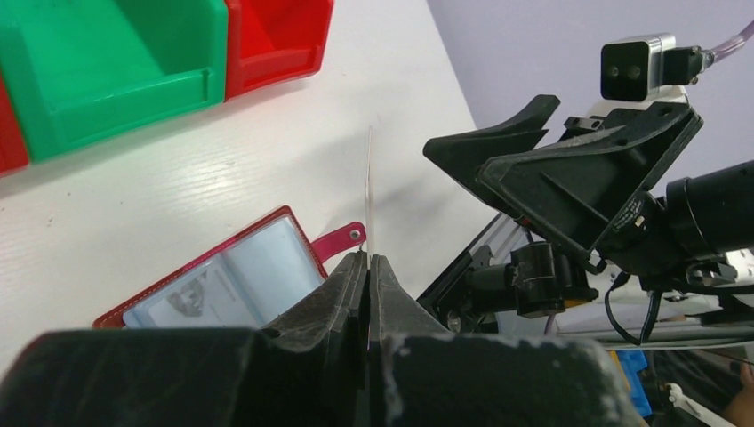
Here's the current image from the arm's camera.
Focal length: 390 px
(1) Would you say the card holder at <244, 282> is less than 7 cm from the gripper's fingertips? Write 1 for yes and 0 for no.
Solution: 0
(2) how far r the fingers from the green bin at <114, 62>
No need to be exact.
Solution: Approx. 9 in
